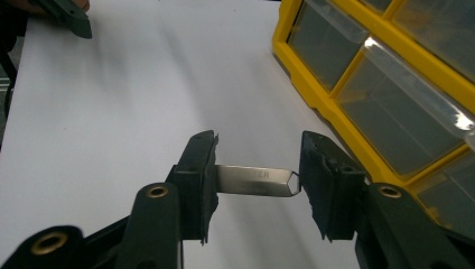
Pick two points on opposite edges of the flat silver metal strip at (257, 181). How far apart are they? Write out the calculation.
True size ~ 1.1 cm
Opposite edges: (257, 195), (259, 167)
Size in pixels = sqrt((259 - 257)**2 + (195 - 167)**2) = 28 px
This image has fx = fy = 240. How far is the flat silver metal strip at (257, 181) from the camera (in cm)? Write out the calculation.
Distance = focal length * true size / size in pixels = 240 * 1.1 / 28 = 9.4 cm
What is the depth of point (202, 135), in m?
0.10
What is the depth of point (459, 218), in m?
0.19
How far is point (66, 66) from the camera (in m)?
0.26
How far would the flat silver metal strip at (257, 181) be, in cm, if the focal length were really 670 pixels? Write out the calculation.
Distance = focal length * true size / size in pixels = 670 * 1.1 / 28 = 26.3 cm
